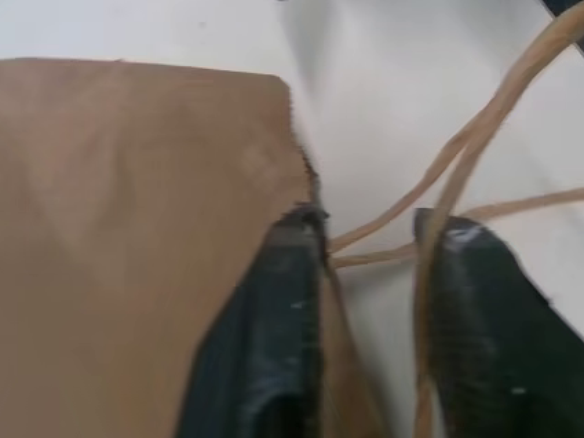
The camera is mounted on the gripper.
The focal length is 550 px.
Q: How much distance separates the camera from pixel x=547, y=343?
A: The camera is 6.5cm from pixel x=547, y=343.
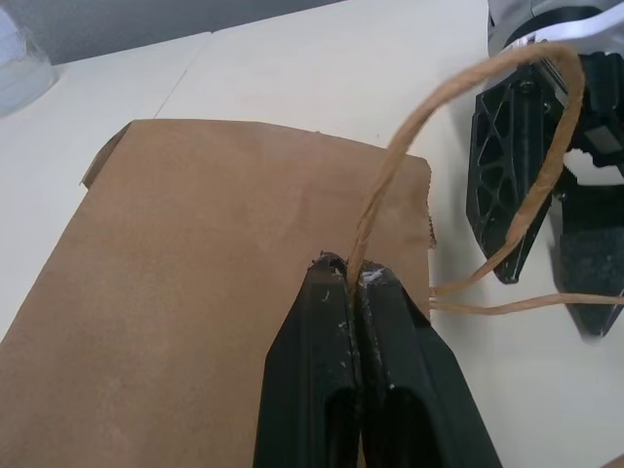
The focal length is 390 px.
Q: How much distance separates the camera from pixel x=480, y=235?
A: The camera is 15.8cm from pixel x=480, y=235.
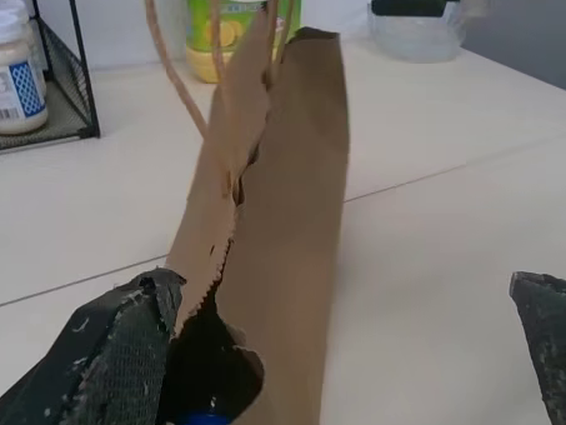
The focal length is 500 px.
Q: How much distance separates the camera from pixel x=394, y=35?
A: The camera is 73.4cm from pixel x=394, y=35.
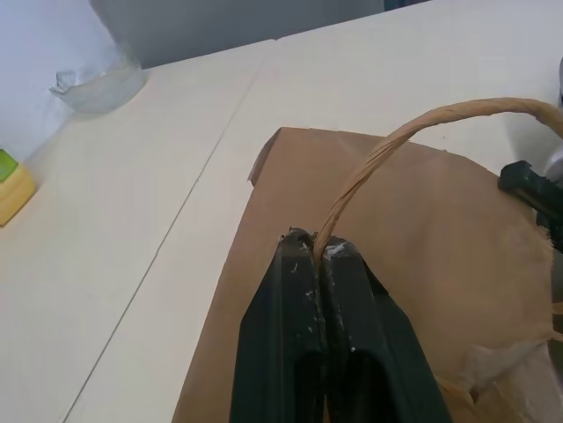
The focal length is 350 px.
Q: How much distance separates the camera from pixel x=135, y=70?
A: The camera is 62.3cm from pixel x=135, y=70.
